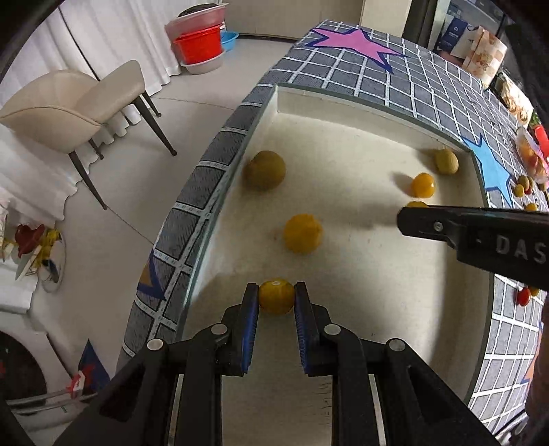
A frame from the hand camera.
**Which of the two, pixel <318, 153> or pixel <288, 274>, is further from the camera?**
Pixel <318, 153>

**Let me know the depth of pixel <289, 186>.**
6 inches

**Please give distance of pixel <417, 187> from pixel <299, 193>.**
4 inches

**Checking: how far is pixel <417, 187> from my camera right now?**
6 inches

